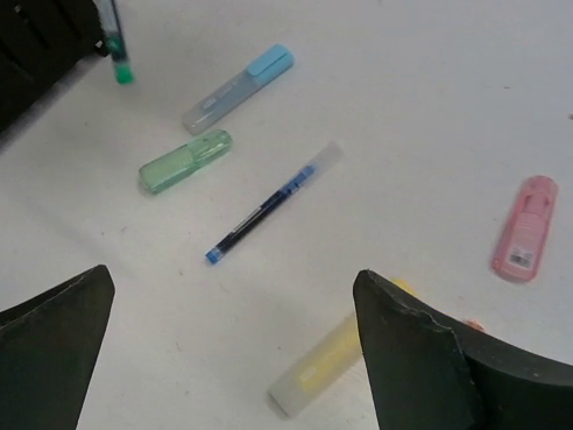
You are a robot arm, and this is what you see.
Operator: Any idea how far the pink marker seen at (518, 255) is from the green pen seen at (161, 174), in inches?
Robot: approx. 10.9 in
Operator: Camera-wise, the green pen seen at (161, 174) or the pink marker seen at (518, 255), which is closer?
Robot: the pink marker
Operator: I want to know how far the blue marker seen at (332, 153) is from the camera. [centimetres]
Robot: approx. 38.3 cm
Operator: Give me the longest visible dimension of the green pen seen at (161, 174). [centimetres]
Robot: approx. 8.5 cm
